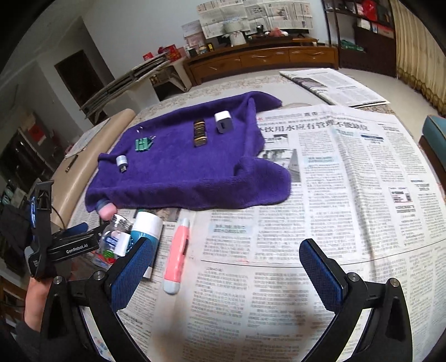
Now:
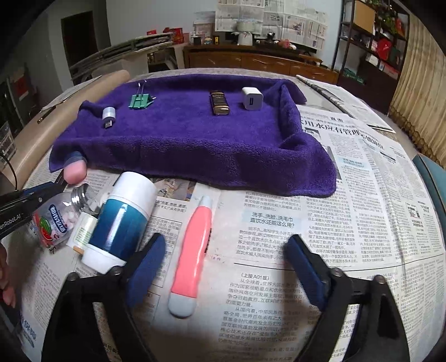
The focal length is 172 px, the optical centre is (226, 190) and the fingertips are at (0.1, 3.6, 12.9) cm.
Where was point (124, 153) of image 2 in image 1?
[134, 196]
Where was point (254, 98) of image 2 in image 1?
[224, 122]
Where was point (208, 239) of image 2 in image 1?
[185, 246]
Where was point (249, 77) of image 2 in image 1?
[222, 100]
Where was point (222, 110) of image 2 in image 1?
[200, 141]
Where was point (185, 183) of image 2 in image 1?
[174, 210]
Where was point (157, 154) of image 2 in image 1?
[153, 195]
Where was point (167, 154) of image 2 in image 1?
[158, 194]
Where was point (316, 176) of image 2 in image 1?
[268, 186]
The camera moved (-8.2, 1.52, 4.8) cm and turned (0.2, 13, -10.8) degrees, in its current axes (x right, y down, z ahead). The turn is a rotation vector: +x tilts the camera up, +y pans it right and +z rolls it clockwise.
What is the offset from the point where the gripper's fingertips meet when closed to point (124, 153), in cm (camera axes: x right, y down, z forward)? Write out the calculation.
Same point in image 1: (134, 196)
Lens distortion: noticeable, but triangulation still works here
With the camera's turn undone = (134, 196) rotated by (-0.2, -13, 10.8) degrees = (77, 173)
Shift in x = 77 - 124 = -47 px
Pixels from centre = 77 - 226 = -149 px
Depth = (focal length * move right - pixels from centre * move ahead) / shift = (172 * (-8.2) - (-149) * 4.8) / (-47) = (-1410.4 - (-715.2)) / (-47) = -695.2 / (-47) = 14.8 cm
Right of the camera ≈ -10.2 cm
Down from the camera ≈ -3.7 cm
Offset = (right, down, depth) - fingertips = (-10.2, -3.7, 14.8) - (0.1, 3.6, 12.9) = (-10.3, -7.3, 1.9) cm
Would the fingertips close on that exact spot? no
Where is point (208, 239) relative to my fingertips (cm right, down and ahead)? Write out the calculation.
Same point in image 1: (185, 246)
Lens distortion: small
With the camera's turn undone = (185, 246) rotated by (-0.2, -13, 10.8) degrees = (129, 239)
Shift in x = 129 - 208 = -79 px
Pixels from centre = 129 - 226 = -97 px
Depth = (focal length * move right - pixels from centre * move ahead) / shift = (172 * (-8.2) - (-97) * 4.8) / (-79) = (-1410.4 - (-465.6)) / (-79) = -944.8 / (-79) = 12.0 cm
Right of the camera = (x - centre x) * depth / focal length = (208 - 226) * 12.0 / 172 = -1.3 cm
Down from the camera = (y - centre y) * depth / focal length = (239 - 190) * 12.0 / 172 = 3.4 cm
Offset = (right, down, depth) - fingertips = (-1.3, 3.4, 12.0) - (0.1, 3.6, 12.9) = (-1.4, -0.2, -0.9) cm
Would the fingertips close on that exact spot? yes
